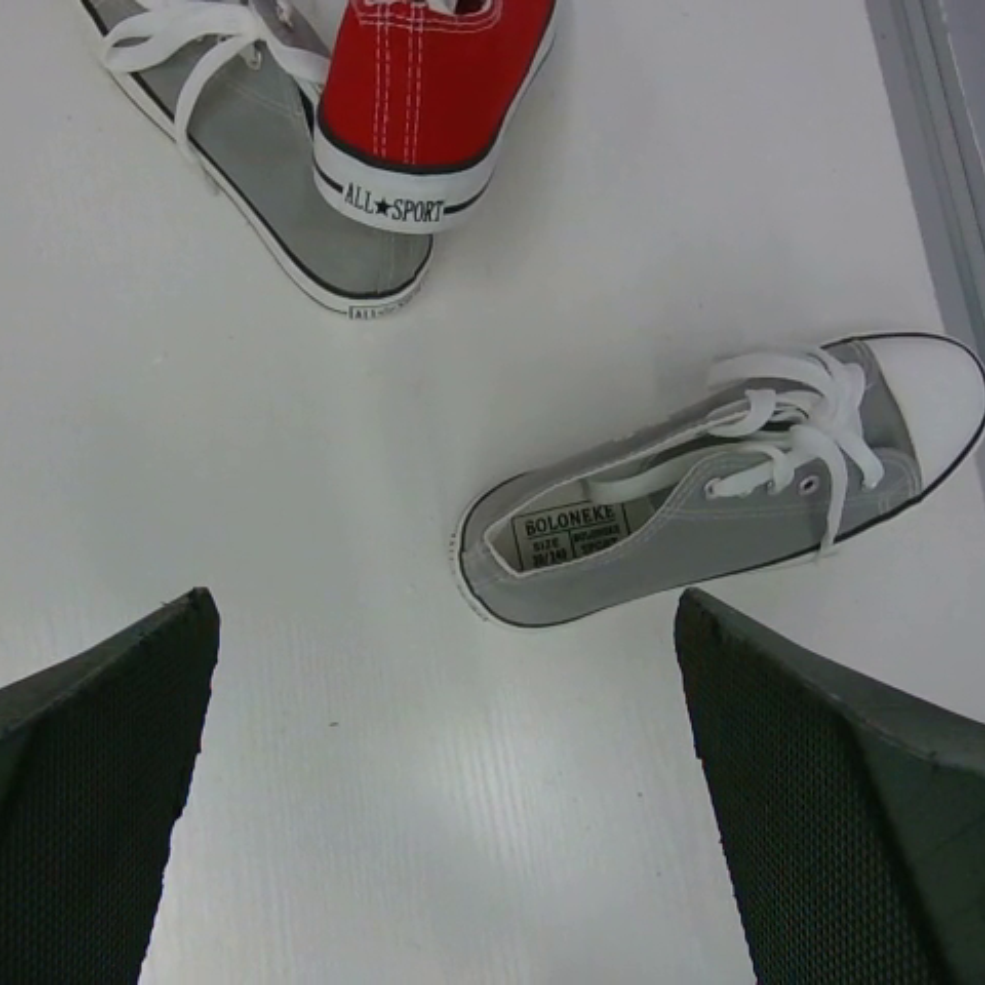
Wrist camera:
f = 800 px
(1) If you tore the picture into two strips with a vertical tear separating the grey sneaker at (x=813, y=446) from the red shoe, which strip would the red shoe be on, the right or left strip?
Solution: left
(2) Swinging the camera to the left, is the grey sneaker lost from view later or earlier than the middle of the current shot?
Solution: earlier
